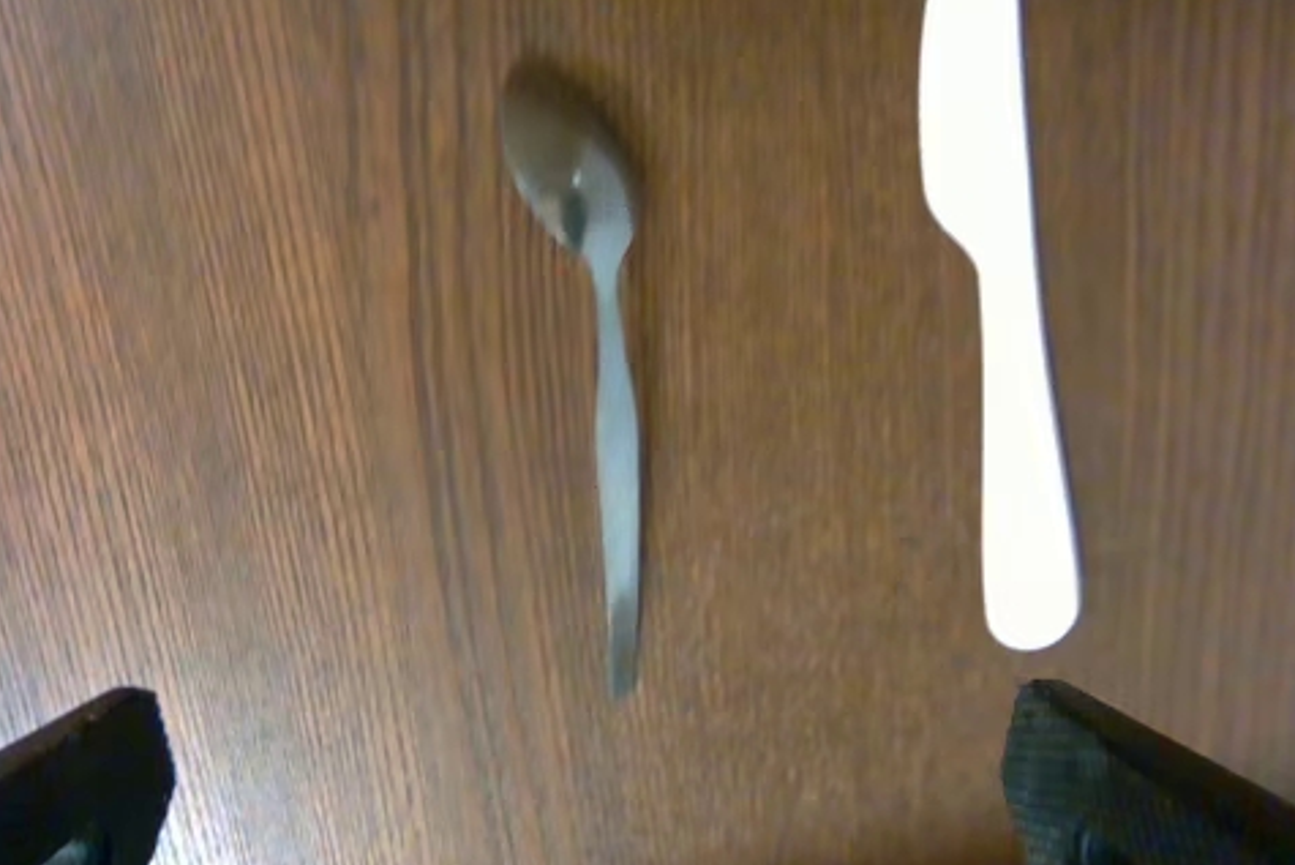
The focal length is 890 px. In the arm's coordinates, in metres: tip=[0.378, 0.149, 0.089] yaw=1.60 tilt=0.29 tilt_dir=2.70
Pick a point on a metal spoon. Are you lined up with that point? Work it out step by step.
Metal spoon: pixel (565, 156)
Spot straight below the gripper: (526, 485)
Error right in the picture ≈ 0.008 m
Error up in the picture ≈ 0.069 m
Picture right, in the arm's axes = (cos(yaw), sin(yaw)) = (cos(1.60), sin(1.60)) = (-0.029, 1.000)
Picture up, in the arm's axes = (-sin(yaw), cos(yaw)) = (-1.000, -0.029)
Move = error right × picture right + error up × picture up = 0.008 × (-0.029, 1.000) + 0.069 × (-1.000, -0.029) = (-0.069, 0.006) m
New position = tip + move = (0.378, 0.149) + (-0.069, 0.006) = (0.309, 0.155) m
Distance to move = √((-0.069)² + 0.006²) = 0.069 m
Lined up (within 0.02 m)? 0.069 ≥ 0.02, so no
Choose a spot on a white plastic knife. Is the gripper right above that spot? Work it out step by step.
White plastic knife: pixel (969, 50)
Spot straight below the gripper: (526, 485)
Error right in the picture ≈ 0.092 m
Error up in the picture ≈ 0.092 m
Picture right, in the arm's axes = (cos(yaw), sin(yaw)) = (cos(1.60), sin(1.60)) = (-0.029, 1.000)
Picture up, in the arm's axes = (-sin(yaw), cos(yaw)) = (-1.000, -0.029)
Move = error right × picture right + error up × picture up = 0.092 × (-0.029, 1.000) + 0.092 × (-1.000, -0.029) = (-0.095, 0.089) m
New position = tip + move = (0.378, 0.149) + (-0.095, 0.089) = (0.283, 0.238) m
Distance to move = √((-0.095)² + 0.089²) = 0.130 m
Lined up (within 0.02 m)? 0.130 ≥ 0.02, so no
